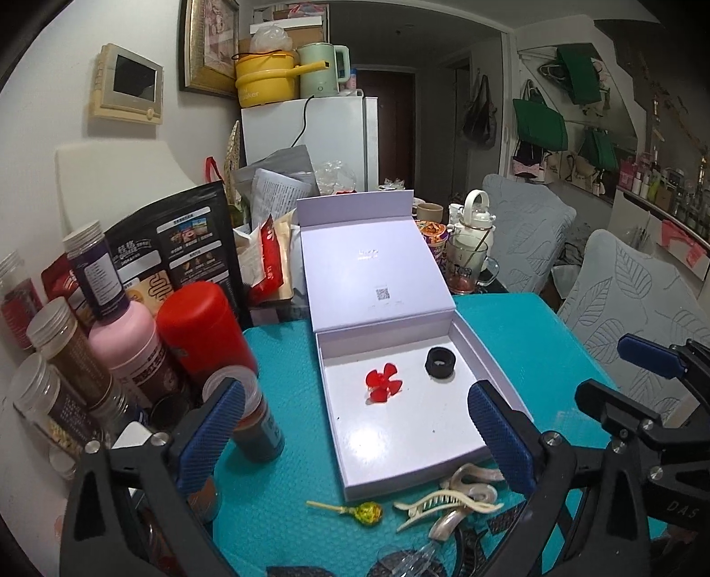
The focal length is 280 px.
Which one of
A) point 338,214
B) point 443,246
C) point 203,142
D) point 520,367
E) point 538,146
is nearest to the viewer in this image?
point 520,367

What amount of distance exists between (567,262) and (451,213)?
1.53 m

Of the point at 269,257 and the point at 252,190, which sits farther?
the point at 252,190

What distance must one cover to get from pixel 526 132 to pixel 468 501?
6.414 feet

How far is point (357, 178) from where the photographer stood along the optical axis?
1011 mm

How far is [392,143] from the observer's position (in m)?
3.46

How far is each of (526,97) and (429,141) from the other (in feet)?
6.34

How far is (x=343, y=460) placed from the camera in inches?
10.61

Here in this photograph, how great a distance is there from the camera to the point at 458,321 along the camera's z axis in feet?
1.32

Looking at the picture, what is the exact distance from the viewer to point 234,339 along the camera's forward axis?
32.2cm

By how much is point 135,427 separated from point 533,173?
2164mm

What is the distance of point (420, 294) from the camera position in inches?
16.48

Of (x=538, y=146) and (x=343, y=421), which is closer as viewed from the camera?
(x=343, y=421)

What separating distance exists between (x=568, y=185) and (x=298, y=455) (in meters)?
2.52

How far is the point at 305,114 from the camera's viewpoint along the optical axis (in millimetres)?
839

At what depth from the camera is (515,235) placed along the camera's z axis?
30.46 inches

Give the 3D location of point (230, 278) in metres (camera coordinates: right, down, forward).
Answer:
(-0.194, -0.017, 0.398)

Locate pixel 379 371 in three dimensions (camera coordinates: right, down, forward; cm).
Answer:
(3.6, 11.9, 38.2)

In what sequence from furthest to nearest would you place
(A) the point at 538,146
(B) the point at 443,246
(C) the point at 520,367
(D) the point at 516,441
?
(A) the point at 538,146 → (B) the point at 443,246 → (C) the point at 520,367 → (D) the point at 516,441

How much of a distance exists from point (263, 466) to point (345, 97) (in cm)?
106.8

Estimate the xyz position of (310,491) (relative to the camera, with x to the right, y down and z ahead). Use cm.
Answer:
(-4.9, 22.0, 23.7)

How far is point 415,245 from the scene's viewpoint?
47.9 centimetres

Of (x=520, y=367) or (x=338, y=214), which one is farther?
(x=338, y=214)
